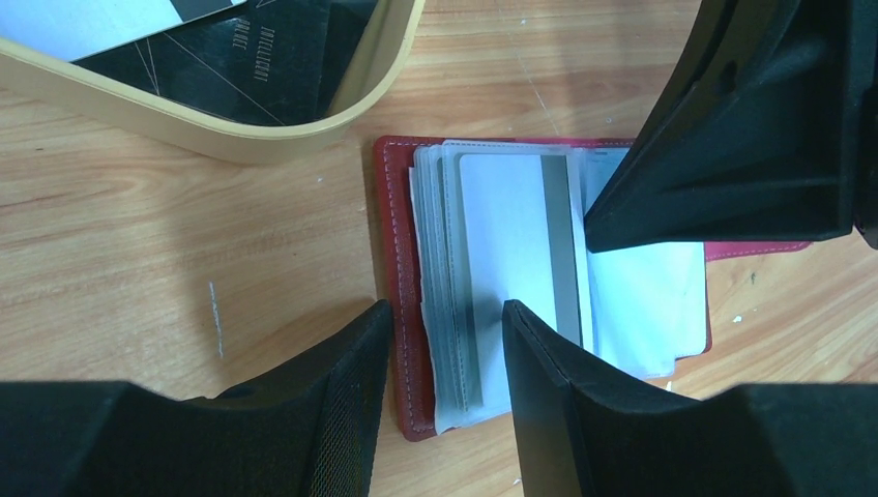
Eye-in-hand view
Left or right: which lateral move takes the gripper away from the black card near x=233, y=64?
Right
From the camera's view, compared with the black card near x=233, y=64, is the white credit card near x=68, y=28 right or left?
Left
